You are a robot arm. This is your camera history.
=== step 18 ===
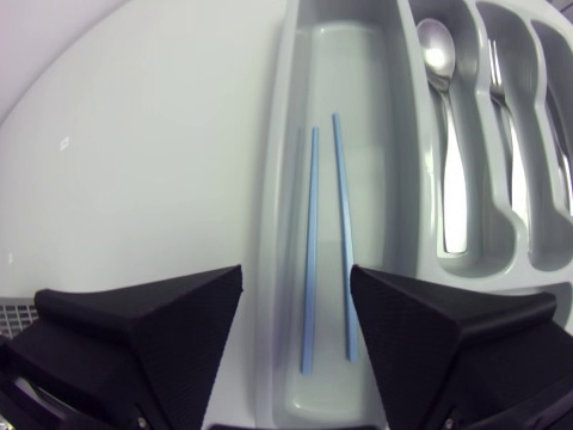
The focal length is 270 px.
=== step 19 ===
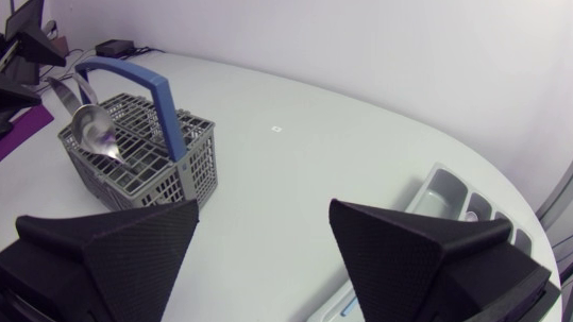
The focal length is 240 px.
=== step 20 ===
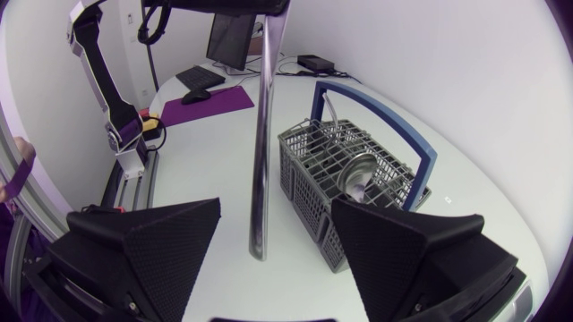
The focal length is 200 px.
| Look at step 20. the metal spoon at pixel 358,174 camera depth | 0.17 m. |
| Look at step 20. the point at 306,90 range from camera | 0.82 m. |
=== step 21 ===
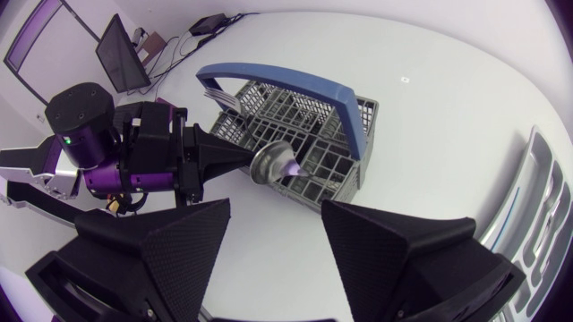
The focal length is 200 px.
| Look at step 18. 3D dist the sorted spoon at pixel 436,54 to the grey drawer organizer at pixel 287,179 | 0.16 m. |
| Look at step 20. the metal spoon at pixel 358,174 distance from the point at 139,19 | 2.98 m. |
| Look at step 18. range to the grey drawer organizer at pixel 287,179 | 0.15 m. |
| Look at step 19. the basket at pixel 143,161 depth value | 0.23 m. |
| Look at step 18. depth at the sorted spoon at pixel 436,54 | 0.17 m. |
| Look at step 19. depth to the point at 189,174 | 0.27 m. |
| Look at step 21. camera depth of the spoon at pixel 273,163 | 0.16 m. |
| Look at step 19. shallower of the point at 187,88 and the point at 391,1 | The point at 391,1. |
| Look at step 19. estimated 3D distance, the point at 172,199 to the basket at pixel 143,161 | 0.06 m. |
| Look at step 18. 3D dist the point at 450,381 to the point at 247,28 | 0.31 m. |
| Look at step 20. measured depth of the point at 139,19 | 1.74 m. |
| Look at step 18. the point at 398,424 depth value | 0.07 m. |
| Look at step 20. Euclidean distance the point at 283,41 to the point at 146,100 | 2.07 m. |
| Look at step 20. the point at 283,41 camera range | 1.68 m. |
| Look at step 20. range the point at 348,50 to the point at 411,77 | 0.43 m. |
